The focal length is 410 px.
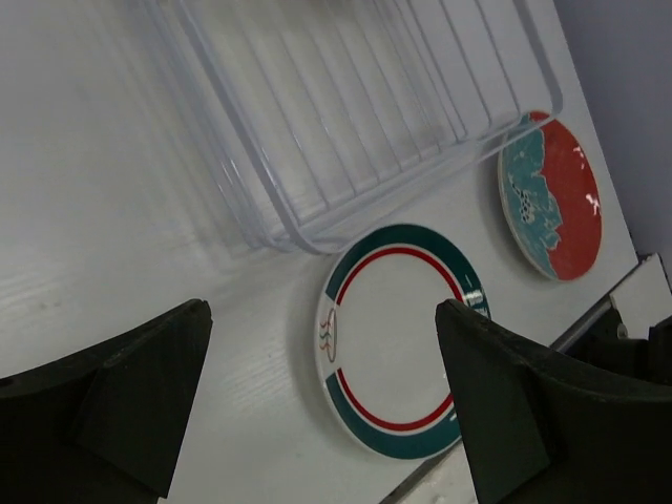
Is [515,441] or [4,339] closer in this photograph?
[515,441]

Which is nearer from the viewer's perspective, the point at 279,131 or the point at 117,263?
the point at 117,263

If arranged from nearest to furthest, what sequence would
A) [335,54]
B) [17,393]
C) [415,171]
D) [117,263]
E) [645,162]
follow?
[17,393], [117,263], [335,54], [415,171], [645,162]

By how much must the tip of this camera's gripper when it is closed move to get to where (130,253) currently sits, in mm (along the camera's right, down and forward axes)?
(-126, -19, 108)

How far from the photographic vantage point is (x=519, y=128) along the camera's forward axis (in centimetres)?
48.9

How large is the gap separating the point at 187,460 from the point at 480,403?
225 millimetres

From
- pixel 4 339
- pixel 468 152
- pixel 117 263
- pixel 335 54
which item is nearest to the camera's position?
pixel 4 339

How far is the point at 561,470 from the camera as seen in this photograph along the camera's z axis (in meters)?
0.068

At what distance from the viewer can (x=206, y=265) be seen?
28.3 cm

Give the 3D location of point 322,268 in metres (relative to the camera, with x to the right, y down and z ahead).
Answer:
(-0.013, 0.008, 0.335)

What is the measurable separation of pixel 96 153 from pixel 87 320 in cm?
10.3

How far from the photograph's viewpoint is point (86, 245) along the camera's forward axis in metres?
0.245

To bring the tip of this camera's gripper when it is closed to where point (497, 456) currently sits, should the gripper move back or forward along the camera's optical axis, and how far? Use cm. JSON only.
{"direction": "back", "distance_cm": 5.7}

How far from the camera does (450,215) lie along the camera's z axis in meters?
0.429

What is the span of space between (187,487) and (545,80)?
640 mm

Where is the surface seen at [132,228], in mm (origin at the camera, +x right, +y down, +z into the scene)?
(-132, -19, 261)

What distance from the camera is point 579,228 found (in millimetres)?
537

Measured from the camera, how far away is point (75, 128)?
0.250 metres

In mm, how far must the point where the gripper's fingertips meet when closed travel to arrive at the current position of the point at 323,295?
160

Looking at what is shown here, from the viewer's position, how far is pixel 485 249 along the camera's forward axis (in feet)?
1.483

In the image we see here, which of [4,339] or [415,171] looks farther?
[415,171]

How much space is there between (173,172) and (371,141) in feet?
0.601

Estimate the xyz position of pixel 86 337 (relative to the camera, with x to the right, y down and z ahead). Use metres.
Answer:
(-0.148, 0.047, 0.239)

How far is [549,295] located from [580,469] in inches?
19.54

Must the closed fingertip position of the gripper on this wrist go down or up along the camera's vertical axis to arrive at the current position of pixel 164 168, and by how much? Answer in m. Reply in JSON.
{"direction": "up", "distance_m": 0.077}

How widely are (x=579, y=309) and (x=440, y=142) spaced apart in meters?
0.301

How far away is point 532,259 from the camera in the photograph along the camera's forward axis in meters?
0.459
